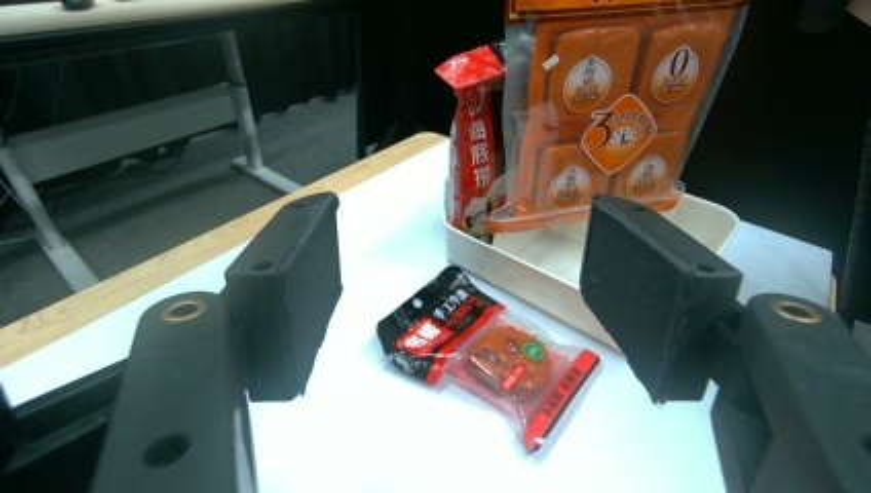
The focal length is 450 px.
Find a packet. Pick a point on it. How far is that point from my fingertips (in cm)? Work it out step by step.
Where the fingertips would meet: at (454, 227), depth ≈ 10.8 cm
Packet: at (455, 337), depth ≈ 35.6 cm
Ahead = object depth - fingertip depth = 35.6 - 10.8 = 24.8 cm
Right of the fingertips ≈ 1.1 cm
Down from the fingertips ≈ 7.7 cm
Total distance = √(ahead² + right² + down²) = √(24.8² + 1.1² + 7.7²) = 26.0 cm
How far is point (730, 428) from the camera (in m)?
0.07
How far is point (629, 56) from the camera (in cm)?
31.4
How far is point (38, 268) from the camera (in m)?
1.42
